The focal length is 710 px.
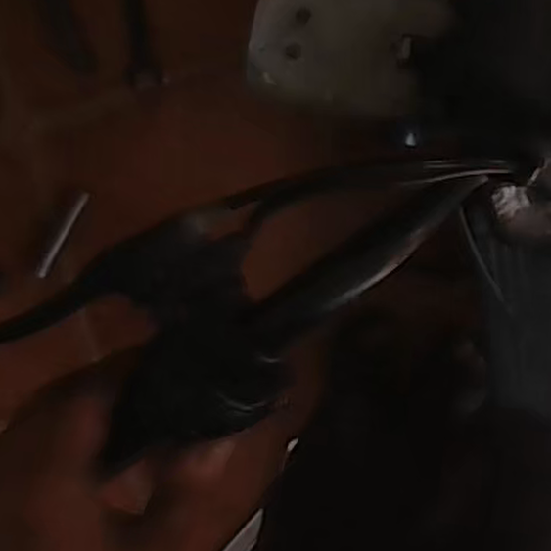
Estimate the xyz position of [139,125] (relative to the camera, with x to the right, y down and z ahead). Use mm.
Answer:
(-227, -253, 1224)

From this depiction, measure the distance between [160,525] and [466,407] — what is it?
3.213 ft

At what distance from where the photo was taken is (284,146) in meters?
1.239

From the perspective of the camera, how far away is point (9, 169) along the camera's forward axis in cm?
123.9

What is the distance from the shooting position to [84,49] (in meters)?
1.198

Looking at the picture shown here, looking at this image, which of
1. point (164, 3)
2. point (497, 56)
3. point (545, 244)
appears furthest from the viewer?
point (164, 3)

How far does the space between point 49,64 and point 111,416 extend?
1.033 metres

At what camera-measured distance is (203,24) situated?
1.182 meters

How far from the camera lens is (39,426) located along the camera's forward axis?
0.313 metres

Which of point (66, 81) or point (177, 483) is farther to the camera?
point (66, 81)

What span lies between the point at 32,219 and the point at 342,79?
2.131 feet

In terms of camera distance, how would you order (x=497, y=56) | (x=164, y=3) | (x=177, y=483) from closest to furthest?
(x=177, y=483) < (x=497, y=56) < (x=164, y=3)

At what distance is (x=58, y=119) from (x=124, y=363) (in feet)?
3.272

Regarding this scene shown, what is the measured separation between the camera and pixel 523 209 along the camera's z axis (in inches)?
28.47

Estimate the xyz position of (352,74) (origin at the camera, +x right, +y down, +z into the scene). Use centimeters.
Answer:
(9.4, -24.4, 85.7)

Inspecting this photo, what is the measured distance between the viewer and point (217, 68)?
119.9 centimetres

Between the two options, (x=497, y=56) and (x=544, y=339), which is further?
(x=544, y=339)

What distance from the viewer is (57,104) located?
1.221 metres

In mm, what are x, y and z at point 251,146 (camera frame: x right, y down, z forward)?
(-41, -223, 1233)

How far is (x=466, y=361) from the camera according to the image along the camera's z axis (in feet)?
3.919

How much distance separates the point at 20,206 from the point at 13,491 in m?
1.009

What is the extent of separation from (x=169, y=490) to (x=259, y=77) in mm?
645

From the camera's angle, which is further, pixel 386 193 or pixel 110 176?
pixel 110 176
